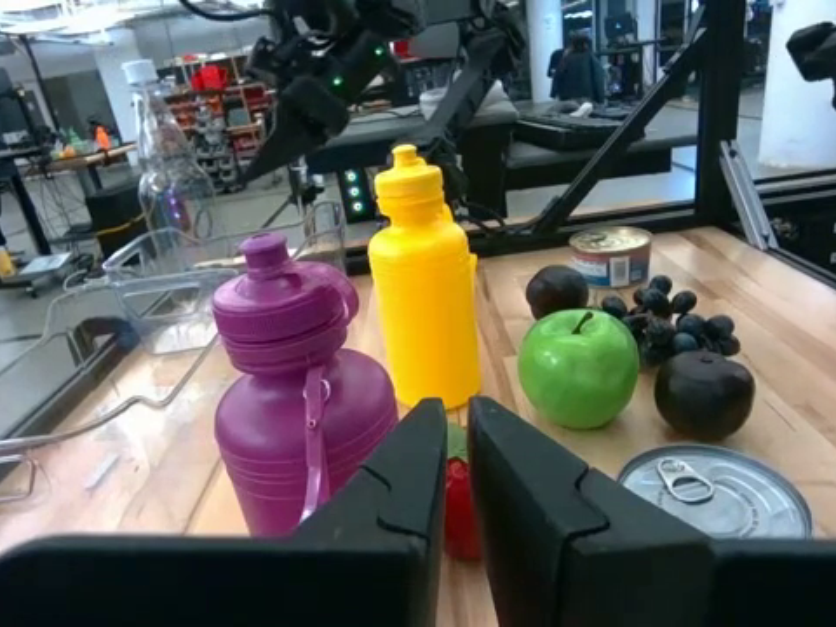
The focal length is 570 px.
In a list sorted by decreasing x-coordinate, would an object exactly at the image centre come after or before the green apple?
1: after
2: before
1
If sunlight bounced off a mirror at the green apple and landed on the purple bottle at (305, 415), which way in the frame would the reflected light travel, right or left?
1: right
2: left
2
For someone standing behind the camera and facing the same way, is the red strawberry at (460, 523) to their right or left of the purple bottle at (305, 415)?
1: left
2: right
2
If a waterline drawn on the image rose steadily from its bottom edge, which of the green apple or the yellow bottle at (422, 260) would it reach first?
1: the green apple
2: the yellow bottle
1
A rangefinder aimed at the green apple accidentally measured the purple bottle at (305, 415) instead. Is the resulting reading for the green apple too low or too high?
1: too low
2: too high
1
